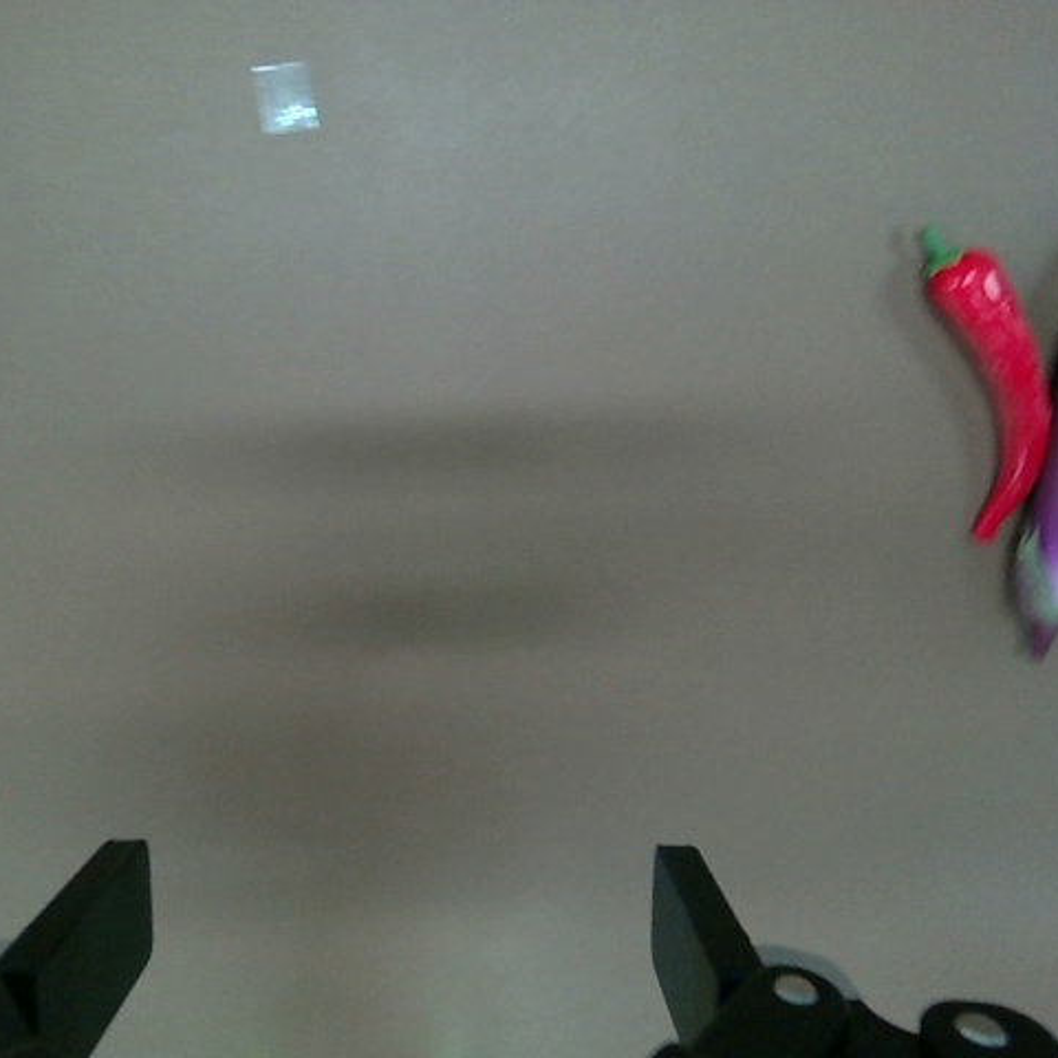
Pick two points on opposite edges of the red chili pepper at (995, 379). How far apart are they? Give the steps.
Actual span ≈ 13.9 cm
Edges: (972, 249), (1018, 505)
Span in pixels = sqrt((1018 - 972)^2 + (505 - 249)^2) = 260 px
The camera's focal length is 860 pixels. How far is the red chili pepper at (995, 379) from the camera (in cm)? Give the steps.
Depth = focal length * actual span / span in pixels = 860 * 13.9 / 260 = 46.0 cm
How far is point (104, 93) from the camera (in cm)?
40.3
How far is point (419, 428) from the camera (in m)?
0.460
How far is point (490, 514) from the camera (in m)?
0.476
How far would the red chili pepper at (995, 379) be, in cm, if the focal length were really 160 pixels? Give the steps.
Depth = focal length * actual span / span in pixels = 160 * 13.9 / 260 = 8.6 cm
